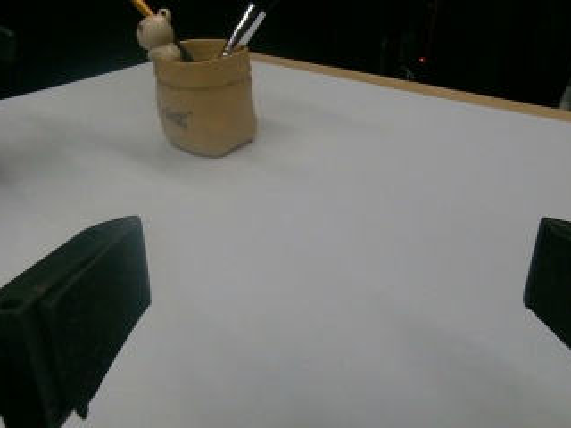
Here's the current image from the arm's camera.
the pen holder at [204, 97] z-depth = 29 cm
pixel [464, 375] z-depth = 15 cm
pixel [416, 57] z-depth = 189 cm
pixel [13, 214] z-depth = 27 cm
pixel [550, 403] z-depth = 14 cm
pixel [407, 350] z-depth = 16 cm
